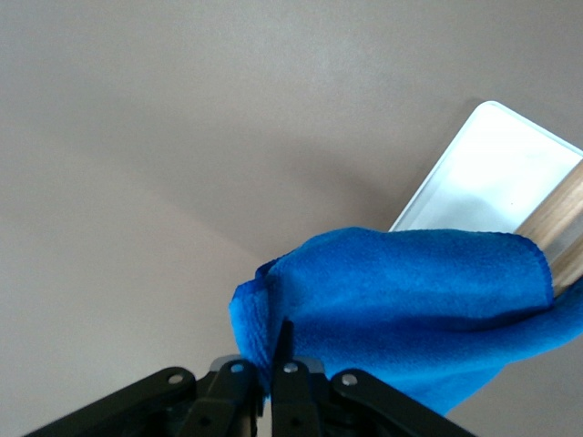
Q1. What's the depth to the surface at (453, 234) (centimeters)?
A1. about 17.9 cm

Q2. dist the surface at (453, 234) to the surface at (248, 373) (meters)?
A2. about 0.123 m

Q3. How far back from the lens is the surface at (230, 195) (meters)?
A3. about 0.344 m

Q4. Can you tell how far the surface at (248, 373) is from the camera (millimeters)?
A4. about 117 mm

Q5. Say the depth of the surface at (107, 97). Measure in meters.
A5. about 0.345 m

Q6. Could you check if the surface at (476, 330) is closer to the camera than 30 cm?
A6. yes

